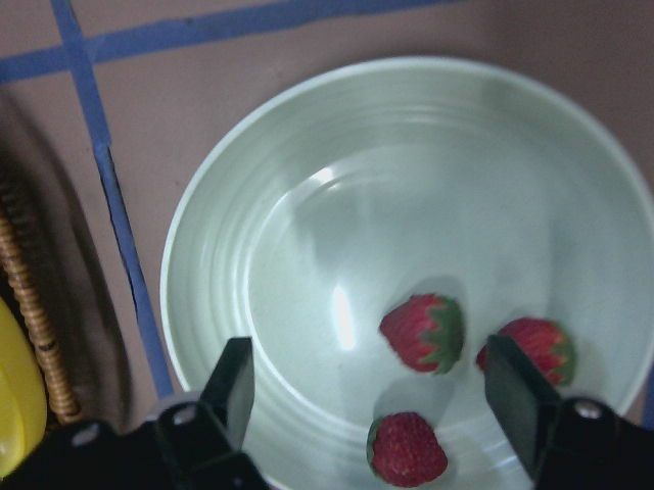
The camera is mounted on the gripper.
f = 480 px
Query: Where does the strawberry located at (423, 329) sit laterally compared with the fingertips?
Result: Relative to the jaws, the side-to-side position of the strawberry located at (423, 329) is 22mm right.
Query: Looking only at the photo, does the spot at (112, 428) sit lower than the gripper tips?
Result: Yes.
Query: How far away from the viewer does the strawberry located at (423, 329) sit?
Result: The distance from the camera to the strawberry located at (423, 329) comes out to 184mm.
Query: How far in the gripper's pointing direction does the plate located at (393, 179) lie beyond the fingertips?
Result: Along the gripper's pointing direction, the plate located at (393, 179) lies ahead of the fingertips by 42mm.
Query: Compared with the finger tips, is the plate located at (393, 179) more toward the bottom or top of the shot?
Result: The plate located at (393, 179) is closer to the top edge than the finger tips.
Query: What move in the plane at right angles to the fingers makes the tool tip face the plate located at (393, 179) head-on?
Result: The planar move that aligns the end effector with the plate located at (393, 179) is 11mm right and 57mm up.
